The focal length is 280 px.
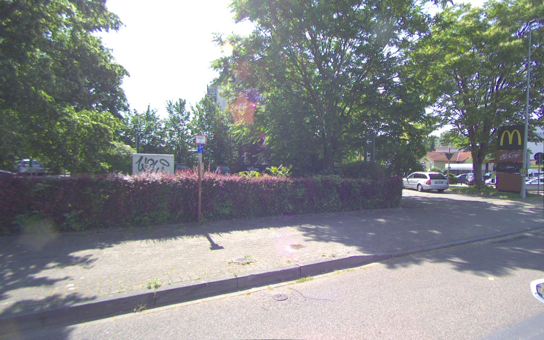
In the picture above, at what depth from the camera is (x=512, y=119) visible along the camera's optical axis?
773 inches

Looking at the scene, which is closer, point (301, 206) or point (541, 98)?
point (301, 206)

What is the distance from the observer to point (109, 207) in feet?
18.9

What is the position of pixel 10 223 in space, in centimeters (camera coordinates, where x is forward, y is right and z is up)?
(499, -471, -89)

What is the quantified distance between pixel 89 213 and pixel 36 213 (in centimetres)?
82

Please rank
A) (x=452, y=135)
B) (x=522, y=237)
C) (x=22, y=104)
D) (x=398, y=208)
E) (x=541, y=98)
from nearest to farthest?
(x=22, y=104), (x=522, y=237), (x=398, y=208), (x=541, y=98), (x=452, y=135)

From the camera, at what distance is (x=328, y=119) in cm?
1204

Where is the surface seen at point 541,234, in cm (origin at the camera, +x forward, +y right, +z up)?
(743, 711, -159)

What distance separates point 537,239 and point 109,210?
32.3 feet

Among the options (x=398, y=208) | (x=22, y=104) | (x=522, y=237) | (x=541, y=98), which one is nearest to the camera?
(x=22, y=104)

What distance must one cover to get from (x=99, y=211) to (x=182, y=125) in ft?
80.0

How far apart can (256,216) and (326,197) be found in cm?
249

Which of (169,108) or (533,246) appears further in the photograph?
(169,108)

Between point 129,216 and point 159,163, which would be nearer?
point 129,216

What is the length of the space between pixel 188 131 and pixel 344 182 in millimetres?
23182

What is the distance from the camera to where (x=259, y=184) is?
7.54m

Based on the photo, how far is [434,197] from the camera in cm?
1452

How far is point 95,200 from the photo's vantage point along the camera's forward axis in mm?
5633

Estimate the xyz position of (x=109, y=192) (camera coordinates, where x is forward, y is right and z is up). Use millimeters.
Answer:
(5760, -3397, -407)

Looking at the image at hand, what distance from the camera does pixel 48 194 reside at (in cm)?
524

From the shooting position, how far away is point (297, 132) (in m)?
12.7

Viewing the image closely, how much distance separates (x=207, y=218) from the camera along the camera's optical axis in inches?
269

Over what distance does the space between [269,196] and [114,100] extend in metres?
16.9
